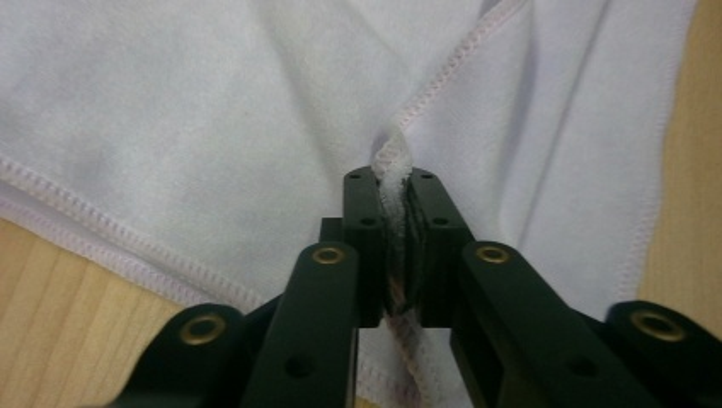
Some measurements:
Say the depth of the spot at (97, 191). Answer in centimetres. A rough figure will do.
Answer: 12
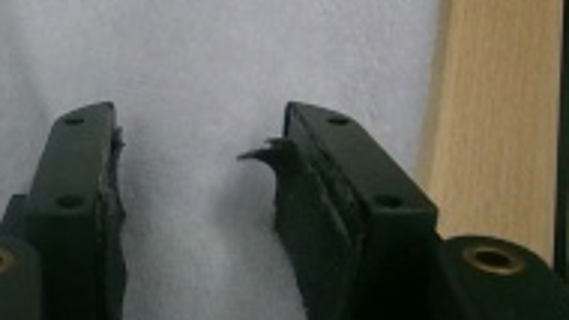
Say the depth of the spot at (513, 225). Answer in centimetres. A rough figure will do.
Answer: 14
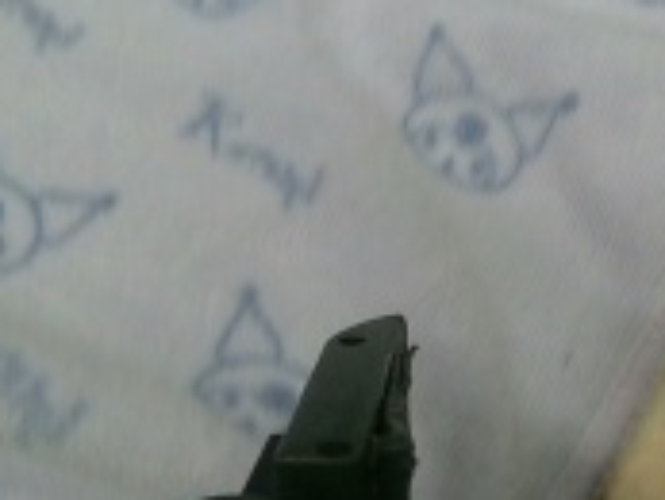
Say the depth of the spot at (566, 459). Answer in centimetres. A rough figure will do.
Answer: 10
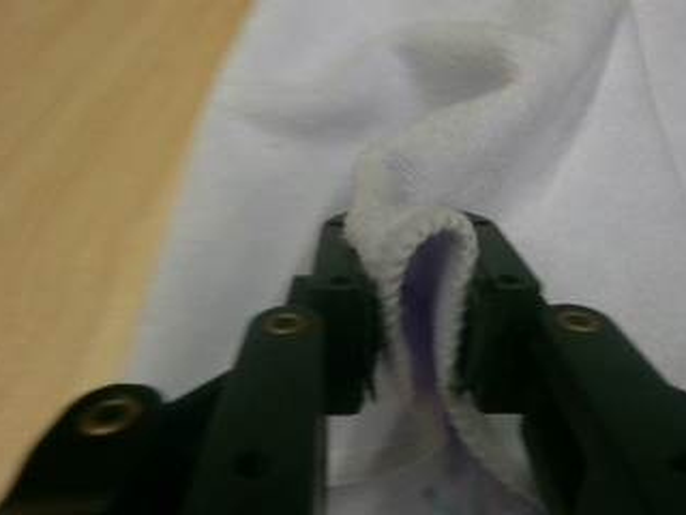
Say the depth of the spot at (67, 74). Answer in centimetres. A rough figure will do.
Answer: 18
